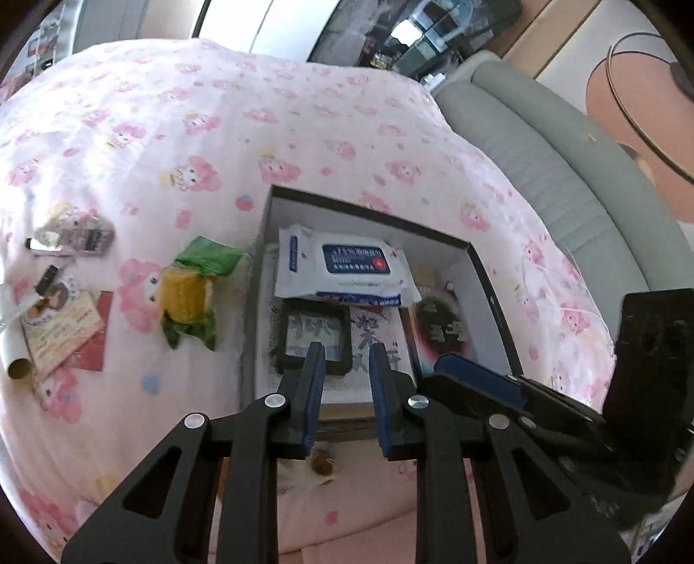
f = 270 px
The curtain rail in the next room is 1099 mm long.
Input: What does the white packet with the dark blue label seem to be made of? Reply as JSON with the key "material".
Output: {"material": "soft plastic film"}
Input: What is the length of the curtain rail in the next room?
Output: 1099 mm
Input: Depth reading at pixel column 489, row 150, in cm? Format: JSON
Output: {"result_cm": 75.5}
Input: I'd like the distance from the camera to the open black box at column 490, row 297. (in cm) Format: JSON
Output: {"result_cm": 31.0}
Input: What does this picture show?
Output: A black two-fingered gripper reaches towards an open box holding a white packet and other items, on a pale pink cloth with a cartoon print and a few small objects scattered to the left.
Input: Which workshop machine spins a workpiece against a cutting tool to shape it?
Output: A lathe
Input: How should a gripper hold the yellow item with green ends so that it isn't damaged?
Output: Gently, around its yellow middle
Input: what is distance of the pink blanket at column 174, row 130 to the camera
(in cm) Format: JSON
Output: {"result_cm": 34.1}
